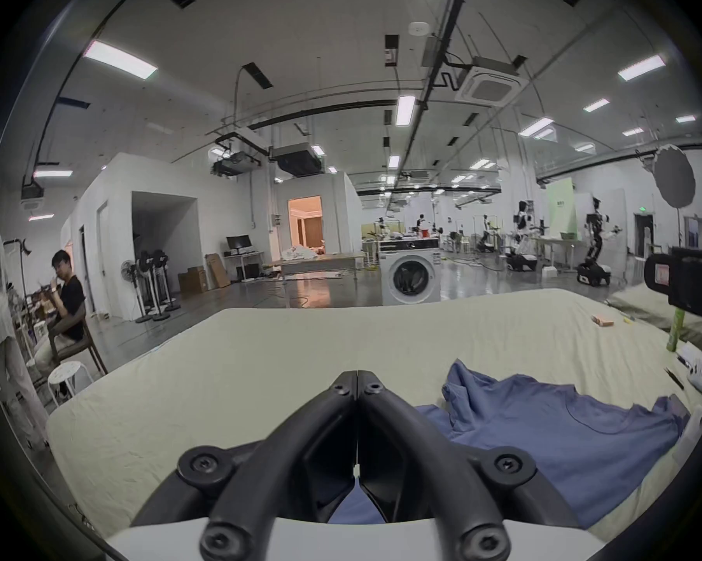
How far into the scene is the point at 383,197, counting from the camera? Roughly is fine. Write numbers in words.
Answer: seven hundred seventy-two centimetres
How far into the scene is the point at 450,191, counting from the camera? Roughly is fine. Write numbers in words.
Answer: seven hundred fourteen centimetres
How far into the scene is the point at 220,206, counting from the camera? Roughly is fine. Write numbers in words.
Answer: five hundred fourteen centimetres
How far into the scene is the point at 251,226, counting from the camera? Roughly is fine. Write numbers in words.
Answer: six hundred twenty-five centimetres
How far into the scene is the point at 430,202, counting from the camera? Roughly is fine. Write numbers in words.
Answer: seven hundred twenty-seven centimetres
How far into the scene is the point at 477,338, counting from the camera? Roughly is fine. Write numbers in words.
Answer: sixty centimetres
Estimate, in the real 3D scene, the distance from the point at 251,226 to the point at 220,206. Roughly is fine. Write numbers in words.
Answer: one hundred twenty-six centimetres
